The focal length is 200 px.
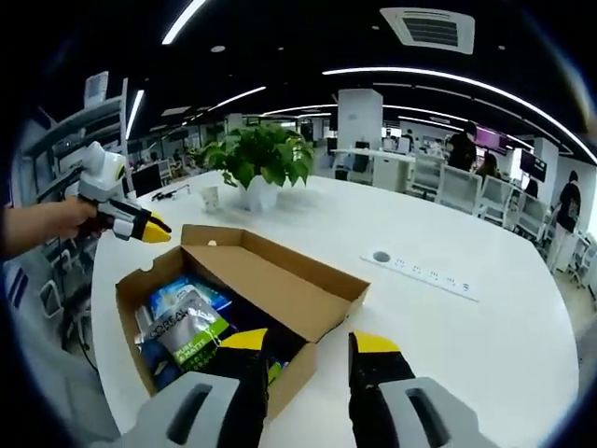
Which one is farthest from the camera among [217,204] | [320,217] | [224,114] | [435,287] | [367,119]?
[224,114]

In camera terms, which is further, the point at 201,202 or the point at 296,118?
the point at 296,118

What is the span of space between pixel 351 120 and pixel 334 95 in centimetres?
106.5

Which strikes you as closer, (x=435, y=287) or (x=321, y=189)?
(x=435, y=287)

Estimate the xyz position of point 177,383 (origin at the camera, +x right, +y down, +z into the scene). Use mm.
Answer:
(-51, 56, 49)

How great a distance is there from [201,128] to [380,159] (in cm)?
562.8

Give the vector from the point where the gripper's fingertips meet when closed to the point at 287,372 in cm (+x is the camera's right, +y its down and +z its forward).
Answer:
(-2.7, 5.4, 0.7)

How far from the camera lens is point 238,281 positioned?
0.246 m

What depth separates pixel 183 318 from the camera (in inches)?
7.38

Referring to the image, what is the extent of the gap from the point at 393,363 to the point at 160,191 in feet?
4.945

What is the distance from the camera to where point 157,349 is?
145 millimetres

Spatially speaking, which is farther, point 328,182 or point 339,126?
point 339,126

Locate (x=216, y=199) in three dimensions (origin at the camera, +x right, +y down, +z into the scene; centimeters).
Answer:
(-34.4, -15.4, 68.5)

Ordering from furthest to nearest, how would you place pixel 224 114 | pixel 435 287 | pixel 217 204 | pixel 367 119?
pixel 224 114 → pixel 367 119 → pixel 217 204 → pixel 435 287

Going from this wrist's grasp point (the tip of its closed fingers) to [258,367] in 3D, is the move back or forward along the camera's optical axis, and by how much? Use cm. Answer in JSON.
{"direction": "back", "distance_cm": 5.8}

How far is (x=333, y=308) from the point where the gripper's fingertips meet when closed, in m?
0.136

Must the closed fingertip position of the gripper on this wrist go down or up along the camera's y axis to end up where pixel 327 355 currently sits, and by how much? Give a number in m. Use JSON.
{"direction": "down", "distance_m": 0.098}

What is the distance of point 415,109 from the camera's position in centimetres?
445.8

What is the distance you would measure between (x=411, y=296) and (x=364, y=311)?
0.330 feet

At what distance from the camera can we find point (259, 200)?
2.115 ft

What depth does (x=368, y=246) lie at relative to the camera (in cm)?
46.2

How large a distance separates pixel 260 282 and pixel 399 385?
243 mm

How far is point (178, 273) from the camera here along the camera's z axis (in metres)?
0.306

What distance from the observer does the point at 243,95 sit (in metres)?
4.257

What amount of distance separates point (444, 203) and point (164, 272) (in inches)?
86.24

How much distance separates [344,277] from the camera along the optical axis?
303 mm

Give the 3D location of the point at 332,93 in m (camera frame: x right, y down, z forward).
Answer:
(0.741, -4.291, 4.606)
